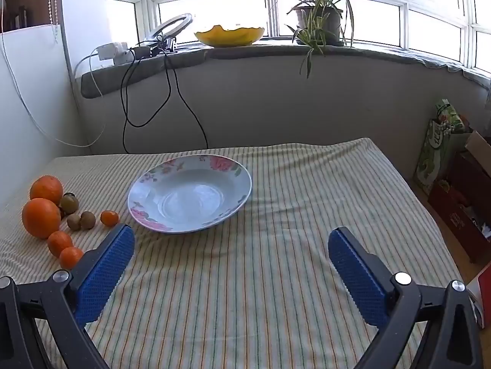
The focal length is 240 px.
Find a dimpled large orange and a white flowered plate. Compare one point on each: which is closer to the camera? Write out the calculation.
Dimpled large orange: pixel (40, 216), depth ~ 26.1 cm
White flowered plate: pixel (186, 194), depth ~ 35.4 cm
Comparison: 26.1 < 35.4
Closer: dimpled large orange
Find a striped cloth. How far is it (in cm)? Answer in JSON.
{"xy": [237, 316], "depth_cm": 18.4}
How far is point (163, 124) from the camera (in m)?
0.663
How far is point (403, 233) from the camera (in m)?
0.227
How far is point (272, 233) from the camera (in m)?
0.274
